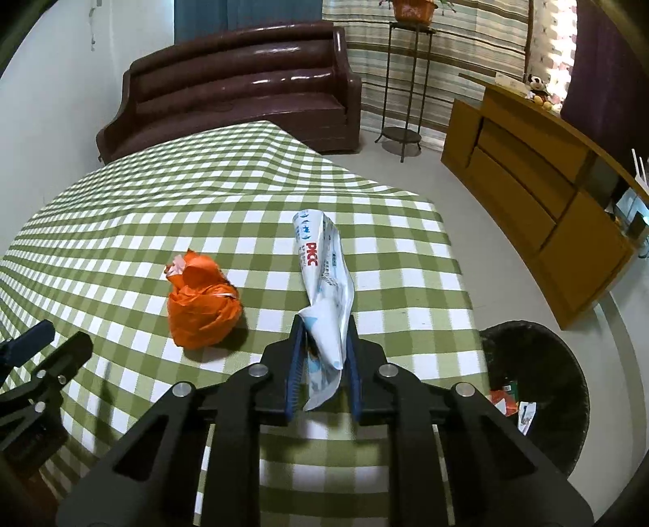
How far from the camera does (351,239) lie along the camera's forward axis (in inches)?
6.92

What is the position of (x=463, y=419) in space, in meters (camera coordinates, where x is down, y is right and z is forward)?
(0.045, 0.039, 0.052)

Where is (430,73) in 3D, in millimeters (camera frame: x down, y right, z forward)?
(-1274, 713, 1235)

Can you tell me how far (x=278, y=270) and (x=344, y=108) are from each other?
148.5 cm

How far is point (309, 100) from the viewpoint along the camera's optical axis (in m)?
1.389

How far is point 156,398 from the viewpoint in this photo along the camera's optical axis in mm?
102

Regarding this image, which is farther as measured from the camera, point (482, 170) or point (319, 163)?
point (482, 170)

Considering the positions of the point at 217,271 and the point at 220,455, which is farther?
the point at 217,271

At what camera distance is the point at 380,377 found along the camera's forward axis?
0.240 ft

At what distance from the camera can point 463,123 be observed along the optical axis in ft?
3.750

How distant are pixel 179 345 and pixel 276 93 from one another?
6.091 feet

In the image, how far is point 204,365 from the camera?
121mm

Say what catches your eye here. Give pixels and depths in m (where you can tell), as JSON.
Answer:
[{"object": "white printed wrapper", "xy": [325, 276], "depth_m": 0.120}, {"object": "black bin", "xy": [540, 377]}]

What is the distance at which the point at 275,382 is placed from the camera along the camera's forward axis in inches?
2.86

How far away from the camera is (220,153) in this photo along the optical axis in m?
0.337

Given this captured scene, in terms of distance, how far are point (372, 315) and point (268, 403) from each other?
0.085m

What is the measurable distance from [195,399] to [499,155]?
54.39 inches

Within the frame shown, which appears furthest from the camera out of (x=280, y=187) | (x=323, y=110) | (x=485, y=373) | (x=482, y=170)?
(x=323, y=110)
